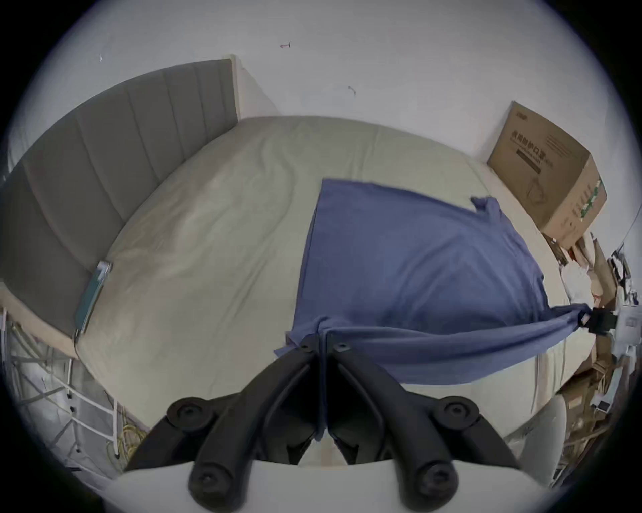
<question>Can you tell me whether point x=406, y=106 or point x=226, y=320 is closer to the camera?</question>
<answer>point x=226, y=320</answer>
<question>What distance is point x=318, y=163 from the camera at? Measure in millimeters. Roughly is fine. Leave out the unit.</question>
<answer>458</answer>
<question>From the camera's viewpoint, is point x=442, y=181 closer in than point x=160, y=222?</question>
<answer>No.</answer>
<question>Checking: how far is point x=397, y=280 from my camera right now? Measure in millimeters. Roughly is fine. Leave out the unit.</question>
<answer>266</answer>
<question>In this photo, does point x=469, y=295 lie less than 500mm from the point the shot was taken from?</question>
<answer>Yes.</answer>
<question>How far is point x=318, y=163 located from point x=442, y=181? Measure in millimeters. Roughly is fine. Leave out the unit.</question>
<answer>385</answer>
